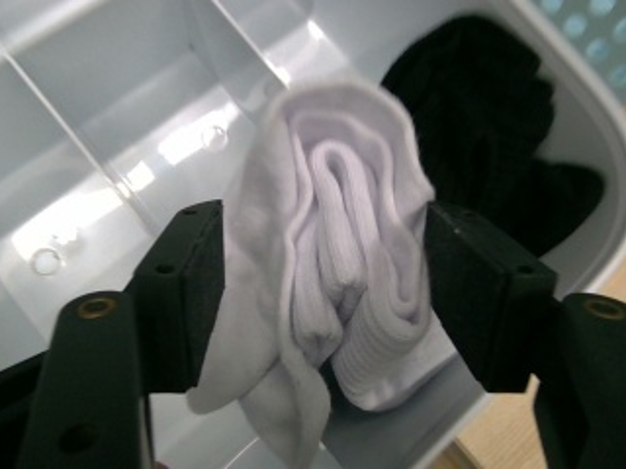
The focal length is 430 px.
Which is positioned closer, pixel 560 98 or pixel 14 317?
pixel 560 98

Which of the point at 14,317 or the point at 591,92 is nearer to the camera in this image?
the point at 591,92

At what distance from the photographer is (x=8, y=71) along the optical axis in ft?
0.41

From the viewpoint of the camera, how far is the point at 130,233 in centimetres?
17.1

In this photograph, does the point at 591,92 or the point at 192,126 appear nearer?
the point at 591,92

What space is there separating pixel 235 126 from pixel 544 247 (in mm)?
128

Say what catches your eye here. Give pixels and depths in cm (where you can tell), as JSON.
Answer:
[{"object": "black sock", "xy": [490, 108], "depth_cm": 12.2}, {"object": "rolled white sock", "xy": [341, 196]}]

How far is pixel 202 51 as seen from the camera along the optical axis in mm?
176

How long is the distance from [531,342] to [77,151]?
6.93 inches

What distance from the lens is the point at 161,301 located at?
68 millimetres

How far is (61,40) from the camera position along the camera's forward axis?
0.13 metres

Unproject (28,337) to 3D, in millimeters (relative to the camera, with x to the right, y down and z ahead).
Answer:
(-107, 39, 154)

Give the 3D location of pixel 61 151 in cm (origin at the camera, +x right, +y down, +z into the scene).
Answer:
(-10.4, -3.5, 17.1)

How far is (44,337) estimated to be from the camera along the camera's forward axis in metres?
0.16

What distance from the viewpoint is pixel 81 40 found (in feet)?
0.45

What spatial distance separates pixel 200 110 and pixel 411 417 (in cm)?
14.6

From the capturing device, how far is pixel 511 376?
74 mm

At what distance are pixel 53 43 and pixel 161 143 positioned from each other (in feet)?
0.18
